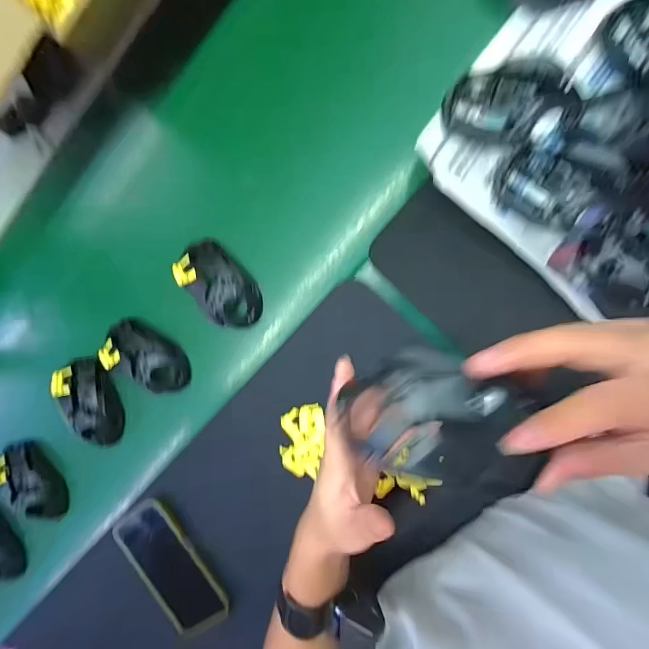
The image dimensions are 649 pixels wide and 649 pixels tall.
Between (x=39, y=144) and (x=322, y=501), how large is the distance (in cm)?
56.0

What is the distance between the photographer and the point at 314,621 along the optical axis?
29.1cm

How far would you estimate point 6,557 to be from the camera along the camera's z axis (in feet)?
1.597

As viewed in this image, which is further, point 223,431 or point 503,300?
point 223,431

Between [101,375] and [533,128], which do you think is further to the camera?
[101,375]

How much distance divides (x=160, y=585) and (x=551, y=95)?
687 mm

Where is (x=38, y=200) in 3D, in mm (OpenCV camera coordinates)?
(-384, -165, 485)

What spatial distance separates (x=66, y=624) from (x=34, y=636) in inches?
2.26

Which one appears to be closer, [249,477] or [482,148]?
[482,148]

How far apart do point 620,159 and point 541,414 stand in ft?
0.896

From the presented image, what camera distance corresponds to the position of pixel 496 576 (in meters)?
0.271

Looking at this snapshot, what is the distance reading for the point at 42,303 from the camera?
55.0cm

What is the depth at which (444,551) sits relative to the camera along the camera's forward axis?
1.104ft

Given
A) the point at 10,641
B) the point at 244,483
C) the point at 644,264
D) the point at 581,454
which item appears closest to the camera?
the point at 581,454

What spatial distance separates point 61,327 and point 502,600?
2.254 feet

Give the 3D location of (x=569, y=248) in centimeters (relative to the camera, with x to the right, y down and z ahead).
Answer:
(24.1, -7.4, 35.6)

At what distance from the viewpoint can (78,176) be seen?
1.646 ft

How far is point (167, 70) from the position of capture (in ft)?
1.850

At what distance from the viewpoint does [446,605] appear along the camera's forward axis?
27.2cm

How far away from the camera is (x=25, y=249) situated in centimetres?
49.9

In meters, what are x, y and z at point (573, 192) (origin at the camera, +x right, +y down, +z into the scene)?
(0.242, -0.128, 0.353)

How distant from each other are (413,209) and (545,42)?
0.646ft

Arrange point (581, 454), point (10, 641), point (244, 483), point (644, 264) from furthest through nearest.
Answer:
point (10, 641)
point (244, 483)
point (644, 264)
point (581, 454)
